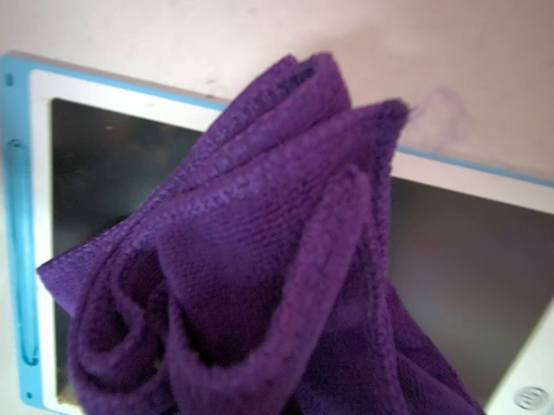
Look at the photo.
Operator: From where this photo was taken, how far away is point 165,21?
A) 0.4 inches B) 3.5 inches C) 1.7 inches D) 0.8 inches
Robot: B
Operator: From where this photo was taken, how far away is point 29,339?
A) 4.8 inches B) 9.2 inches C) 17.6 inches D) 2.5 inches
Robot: A
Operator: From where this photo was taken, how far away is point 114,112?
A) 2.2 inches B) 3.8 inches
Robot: B
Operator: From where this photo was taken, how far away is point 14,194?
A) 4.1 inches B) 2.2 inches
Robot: A
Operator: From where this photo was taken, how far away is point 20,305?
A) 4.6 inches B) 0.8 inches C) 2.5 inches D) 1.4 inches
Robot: A
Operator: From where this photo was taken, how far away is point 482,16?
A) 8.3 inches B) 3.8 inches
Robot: B
